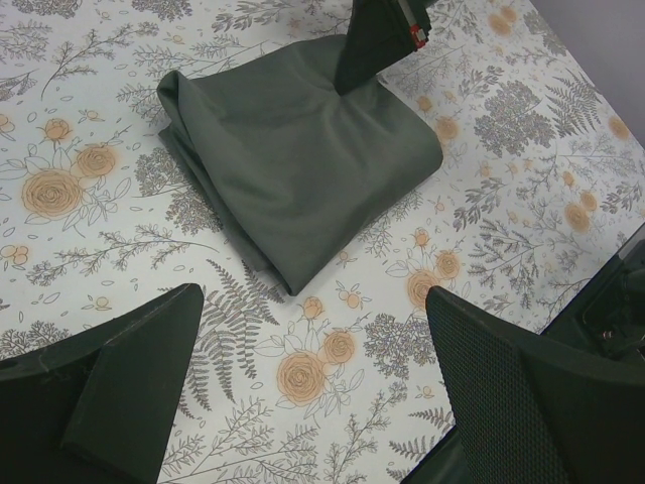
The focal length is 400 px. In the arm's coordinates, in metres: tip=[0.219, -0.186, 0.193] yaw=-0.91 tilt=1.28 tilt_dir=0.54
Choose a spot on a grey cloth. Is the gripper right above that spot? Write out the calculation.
Grey cloth: at (296, 163)
Going straight down, the gripper lands at: (232, 349)
Gap right in the image ~ 0.036 m
Gap up in the image ~ 0.153 m
Image right, in the arm's axes = (cos(yaw), sin(yaw)) = (cos(-0.91), sin(-0.91)) = (0.614, -0.790)
Image up, in the arm's axes = (-sin(yaw), cos(yaw)) = (0.790, 0.614)
Move = gap right * image right + gap up * image up = 0.036 * (0.614, -0.790) + 0.153 * (0.790, 0.614) = (0.143, 0.066) m
New position = tip + move = (0.219, -0.186) + (0.143, 0.066) = (0.362, -0.120) m
Distance to move = sqrt(0.143**2 + 0.066**2) = 0.157 m
Lined up (within 0.02 m)? 0.157 >= 0.02, so no
